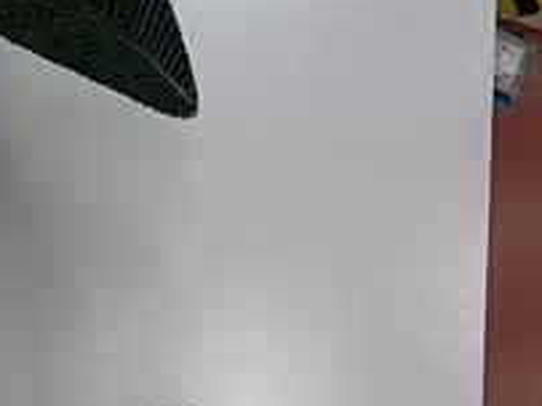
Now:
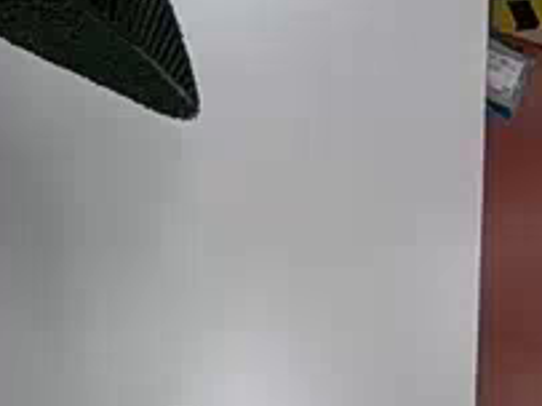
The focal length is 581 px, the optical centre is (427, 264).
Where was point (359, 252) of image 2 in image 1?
[369, 235]
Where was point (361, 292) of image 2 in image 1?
[372, 275]
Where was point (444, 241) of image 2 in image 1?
[453, 225]
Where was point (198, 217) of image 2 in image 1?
[211, 199]
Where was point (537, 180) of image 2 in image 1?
[538, 167]
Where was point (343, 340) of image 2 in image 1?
[354, 323]
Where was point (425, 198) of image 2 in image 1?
[434, 182]
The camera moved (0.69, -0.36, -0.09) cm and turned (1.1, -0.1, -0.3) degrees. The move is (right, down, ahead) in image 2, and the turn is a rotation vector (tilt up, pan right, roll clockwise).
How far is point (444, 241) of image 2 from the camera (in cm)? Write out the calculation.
Match in image 1: (453, 225)
Lens distortion: small
Corrected for the turn = (453, 225) rotated by (-1.1, 0.1, 0.3) degrees = (454, 236)
Shift in x = 454 - 444 = 10 px
Pixels from centre = 454 - 427 = 27 px
Depth = (focal length * move right - pixels from centre * move ahead) / shift = (581 * 0.69 - 27 * (-0.09)) / 10 = (400.89 - (-2.43)) / 10 = 403.32 / 10 = 40.3 cm
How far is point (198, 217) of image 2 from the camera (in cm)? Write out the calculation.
Match in image 1: (211, 199)
Lens distortion: small
Corrected for the turn = (211, 199) rotated by (-1.1, 0.1, 0.3) degrees = (213, 209)
Shift in x = 213 - 198 = 15 px
Pixels from centre = 213 - 427 = -214 px
Depth = (focal length * move right - pixels from centre * move ahead) / shift = (581 * 0.69 - (-214) * (-0.09)) / 15 = (400.89 - 19.26) / 15 = 381.63 / 15 = 25.4 cm
